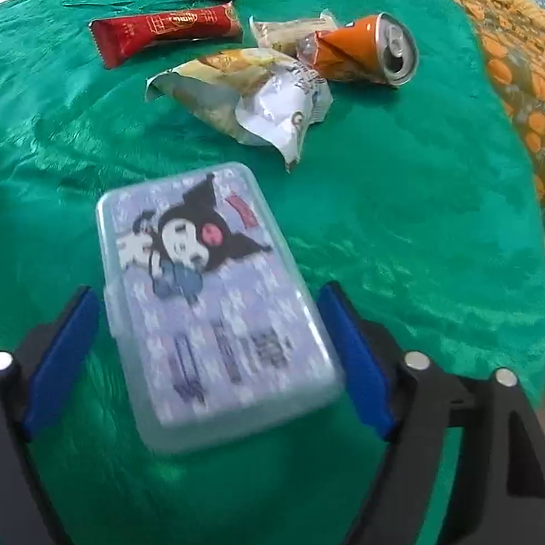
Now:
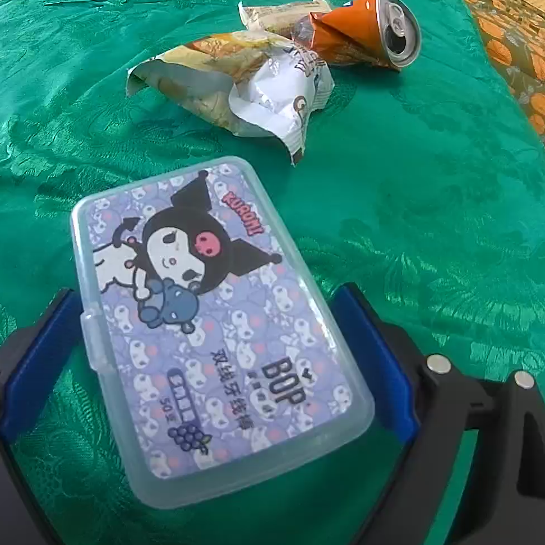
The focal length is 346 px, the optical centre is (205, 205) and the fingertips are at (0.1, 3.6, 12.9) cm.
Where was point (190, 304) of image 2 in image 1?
[195, 282]
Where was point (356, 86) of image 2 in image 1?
[354, 100]
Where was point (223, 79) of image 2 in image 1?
[231, 93]
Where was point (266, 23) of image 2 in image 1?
[273, 38]
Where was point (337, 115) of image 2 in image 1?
[333, 127]
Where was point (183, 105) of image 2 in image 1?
[194, 113]
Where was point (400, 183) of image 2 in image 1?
[385, 192]
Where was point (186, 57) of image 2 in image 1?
[199, 71]
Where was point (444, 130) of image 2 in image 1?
[434, 145]
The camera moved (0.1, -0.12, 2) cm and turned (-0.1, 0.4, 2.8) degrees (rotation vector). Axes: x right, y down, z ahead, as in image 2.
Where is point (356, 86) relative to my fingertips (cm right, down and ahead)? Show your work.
In image 1: (354, 100)
Lens distortion: too large to triangulate
Estimated depth ~ 19.7 cm
Right of the camera ~ 9.7 cm
Down from the camera ~ -7.6 cm
Offset = (right, down, depth) - fingertips = (9.7, -7.6, 19.7) - (0.1, 3.6, 12.9) = (9.6, -11.2, 6.8) cm
Between the fingers? no
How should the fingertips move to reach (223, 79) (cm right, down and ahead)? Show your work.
In image 1: (231, 93)
Lens distortion: too large to triangulate
Estimated depth ~ 14.2 cm
Right of the camera ~ 0.8 cm
Down from the camera ~ -5.4 cm
Offset = (right, down, depth) - fingertips = (0.8, -5.4, 14.2) - (0.1, 3.6, 12.9) = (0.7, -9.0, 1.3) cm
Between the fingers? no
